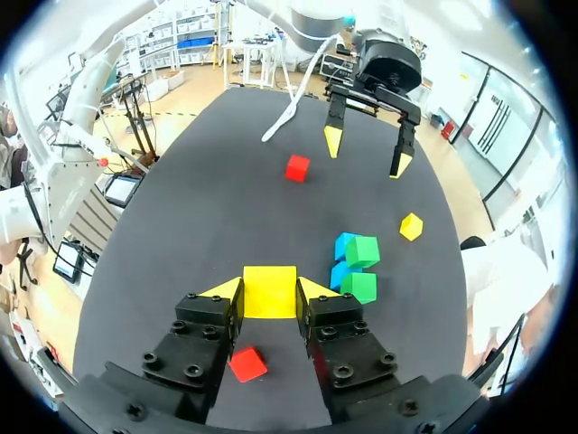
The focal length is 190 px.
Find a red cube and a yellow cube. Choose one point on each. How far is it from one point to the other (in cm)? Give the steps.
Red cube: at (298, 165), depth ≈ 29.7 cm
Yellow cube: at (412, 225), depth ≈ 25.9 cm
Difference in the image plane ≈ 21.4 cm
Depth difference = 29.7 - 25.9 = 3.8 cm
Straight-line distance = √(difference in the image plane² + depth difference²) = √(21.4² + 3.8²) = 21.7 cm
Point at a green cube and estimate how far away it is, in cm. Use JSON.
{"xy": [362, 250], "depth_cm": 19.0}
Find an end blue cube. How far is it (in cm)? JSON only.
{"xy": [346, 237], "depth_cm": 23.1}
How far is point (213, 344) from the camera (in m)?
0.055
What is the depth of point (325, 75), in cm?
285.7
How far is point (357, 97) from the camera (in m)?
0.204
